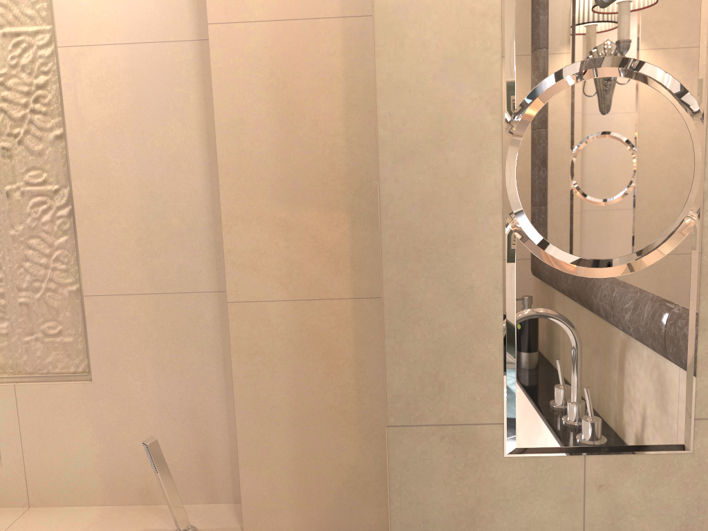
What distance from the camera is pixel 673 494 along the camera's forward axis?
0.70 metres

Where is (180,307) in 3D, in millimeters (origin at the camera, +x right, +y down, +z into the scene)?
(-463, 111, 1631)

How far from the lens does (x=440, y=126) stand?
2.15 feet

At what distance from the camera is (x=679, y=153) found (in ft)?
2.11

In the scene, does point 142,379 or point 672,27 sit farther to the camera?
point 142,379

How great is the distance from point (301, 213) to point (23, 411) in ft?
3.21

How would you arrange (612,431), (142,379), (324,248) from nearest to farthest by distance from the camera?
(612,431) < (324,248) < (142,379)

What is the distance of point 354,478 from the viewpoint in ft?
5.00

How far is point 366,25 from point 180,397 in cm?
107

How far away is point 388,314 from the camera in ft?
2.25

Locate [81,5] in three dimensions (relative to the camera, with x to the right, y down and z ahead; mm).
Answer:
(-679, -649, 1530)

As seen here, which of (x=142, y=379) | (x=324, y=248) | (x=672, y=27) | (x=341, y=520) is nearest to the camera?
(x=672, y=27)

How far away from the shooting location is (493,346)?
0.69 metres

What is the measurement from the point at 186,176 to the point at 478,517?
1165 millimetres

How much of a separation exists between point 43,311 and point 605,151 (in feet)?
5.03

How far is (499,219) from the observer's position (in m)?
0.67

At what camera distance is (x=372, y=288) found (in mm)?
1453

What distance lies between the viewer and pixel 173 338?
1.64 m

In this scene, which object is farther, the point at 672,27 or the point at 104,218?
the point at 104,218

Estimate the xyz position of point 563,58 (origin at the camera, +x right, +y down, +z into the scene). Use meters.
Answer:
(0.22, -0.21, 0.63)

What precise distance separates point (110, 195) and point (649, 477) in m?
1.39

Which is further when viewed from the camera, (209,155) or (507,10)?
(209,155)

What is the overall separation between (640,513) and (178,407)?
1262 millimetres
